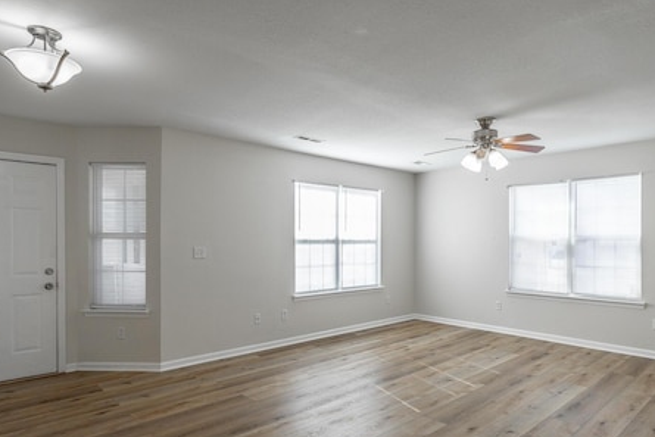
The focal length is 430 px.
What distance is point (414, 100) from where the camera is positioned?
12.1ft

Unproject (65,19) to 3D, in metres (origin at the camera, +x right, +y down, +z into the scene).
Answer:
(-1.40, -1.06, 2.58)

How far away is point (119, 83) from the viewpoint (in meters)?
3.53

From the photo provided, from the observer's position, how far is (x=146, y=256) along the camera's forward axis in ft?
15.5

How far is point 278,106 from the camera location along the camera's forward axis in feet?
13.0

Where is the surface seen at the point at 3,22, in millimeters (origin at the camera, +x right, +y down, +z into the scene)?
(-1753, -1054, 2637)

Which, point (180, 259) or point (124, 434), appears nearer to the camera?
point (124, 434)

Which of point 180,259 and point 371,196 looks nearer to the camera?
point 180,259

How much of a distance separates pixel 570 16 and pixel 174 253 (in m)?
4.10

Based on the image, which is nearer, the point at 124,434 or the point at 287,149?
the point at 124,434

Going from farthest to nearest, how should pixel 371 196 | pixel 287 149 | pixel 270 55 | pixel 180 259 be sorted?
1. pixel 371 196
2. pixel 287 149
3. pixel 180 259
4. pixel 270 55

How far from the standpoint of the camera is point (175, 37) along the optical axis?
8.99 feet

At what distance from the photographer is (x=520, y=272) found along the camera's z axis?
5838mm

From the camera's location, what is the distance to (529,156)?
5.76 metres

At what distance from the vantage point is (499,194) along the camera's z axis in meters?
6.13

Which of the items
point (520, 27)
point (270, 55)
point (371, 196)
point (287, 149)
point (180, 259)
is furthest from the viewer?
point (371, 196)

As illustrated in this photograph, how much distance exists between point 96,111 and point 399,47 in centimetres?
297

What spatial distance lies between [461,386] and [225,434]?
2.12 meters

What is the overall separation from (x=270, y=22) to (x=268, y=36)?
0.16 meters

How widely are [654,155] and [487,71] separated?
10.2 feet

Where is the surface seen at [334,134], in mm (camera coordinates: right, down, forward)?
(103, -909, 4871)

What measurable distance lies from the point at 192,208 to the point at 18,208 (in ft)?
5.14

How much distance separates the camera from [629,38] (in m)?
2.49
